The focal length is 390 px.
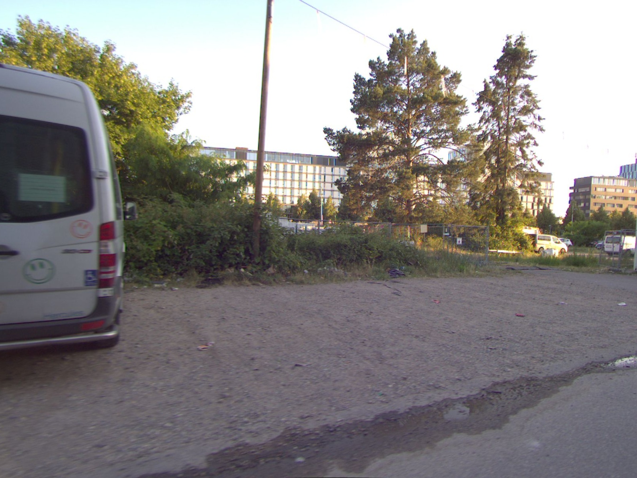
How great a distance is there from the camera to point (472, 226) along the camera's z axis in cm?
3218

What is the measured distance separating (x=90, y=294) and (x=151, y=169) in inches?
593

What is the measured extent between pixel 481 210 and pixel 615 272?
19.2m

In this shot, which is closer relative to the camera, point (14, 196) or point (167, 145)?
point (14, 196)

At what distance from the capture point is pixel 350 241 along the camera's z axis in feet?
41.1

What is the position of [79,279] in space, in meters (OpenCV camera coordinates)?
(-2.06, 0.33, 3.49)

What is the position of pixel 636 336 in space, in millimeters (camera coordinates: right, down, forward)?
(5116, 1506, 6047)

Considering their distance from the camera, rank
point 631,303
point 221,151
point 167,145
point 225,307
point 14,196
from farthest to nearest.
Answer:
point 221,151 → point 167,145 → point 631,303 → point 225,307 → point 14,196

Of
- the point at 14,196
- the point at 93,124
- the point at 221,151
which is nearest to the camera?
the point at 14,196

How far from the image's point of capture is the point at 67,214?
3.52m

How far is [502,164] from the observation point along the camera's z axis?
3619 centimetres

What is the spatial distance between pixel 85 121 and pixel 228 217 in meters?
6.86

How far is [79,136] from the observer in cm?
348

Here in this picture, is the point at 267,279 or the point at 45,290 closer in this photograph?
the point at 45,290

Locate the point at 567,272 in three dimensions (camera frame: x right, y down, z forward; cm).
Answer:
(970, 126, 1482)

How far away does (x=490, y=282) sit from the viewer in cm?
1119

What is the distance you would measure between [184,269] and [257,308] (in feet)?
11.8

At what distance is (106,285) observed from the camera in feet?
12.2

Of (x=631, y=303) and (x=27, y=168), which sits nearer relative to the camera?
(x=27, y=168)

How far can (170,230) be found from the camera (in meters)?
9.29

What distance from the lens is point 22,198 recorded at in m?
3.27

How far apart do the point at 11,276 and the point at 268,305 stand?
4.05 metres

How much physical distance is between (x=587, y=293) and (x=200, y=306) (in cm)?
967
